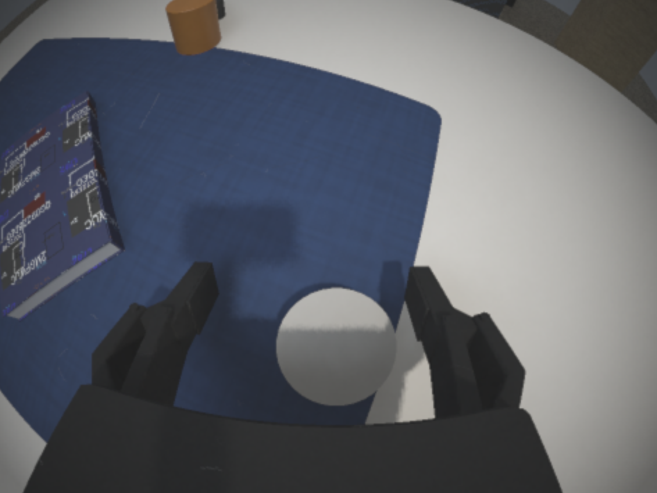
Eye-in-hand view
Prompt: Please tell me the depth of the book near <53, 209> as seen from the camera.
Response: 148 mm.

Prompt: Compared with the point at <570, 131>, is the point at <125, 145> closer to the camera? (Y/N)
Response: Y.

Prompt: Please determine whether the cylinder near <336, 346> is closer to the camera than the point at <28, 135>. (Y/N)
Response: Y.

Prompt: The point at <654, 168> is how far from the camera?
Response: 278 mm.

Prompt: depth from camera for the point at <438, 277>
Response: 181 mm.

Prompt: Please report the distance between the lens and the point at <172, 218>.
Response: 175 mm.

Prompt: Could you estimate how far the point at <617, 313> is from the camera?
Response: 183 mm.

